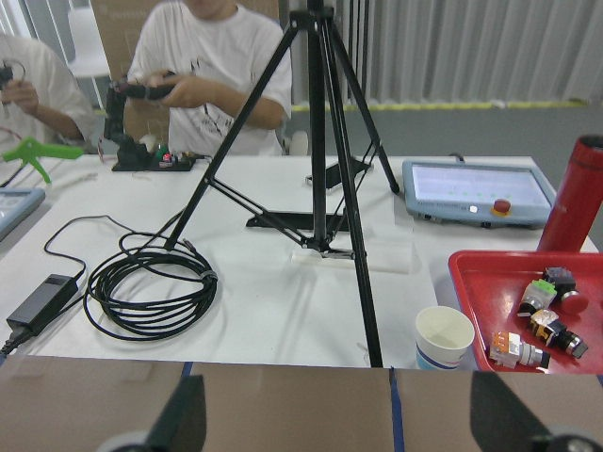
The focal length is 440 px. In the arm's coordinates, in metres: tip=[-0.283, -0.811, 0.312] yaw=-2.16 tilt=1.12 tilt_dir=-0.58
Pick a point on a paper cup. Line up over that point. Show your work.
Paper cup: pixel (445, 340)
Spot straight below the gripper: below the image
Gap right in the image ≈ 0.155 m
Gap up in the image ≈ 0.274 m
Image right, in the arm's axes = (cos(yaw), sin(yaw)) = (cos(-2.16), sin(-2.16)) = (-0.556, -0.831)
Image up, in the arm's axes = (-sin(yaw), cos(yaw)) = (0.831, -0.556)
Move = gap right × image right + gap up × image up = 0.155 × (-0.556, -0.831) + 0.274 × (0.831, -0.556) = (0.142, -0.281) m
New position = tip + move = (-0.283, -0.811) + (0.142, -0.281) = (-0.141, -1.092) m
Length of the move = √(0.142² + (-0.281)²) = 0.315 m
Lined up before moving (within 0.02 m)? 0.315 ≥ 0.02, so no
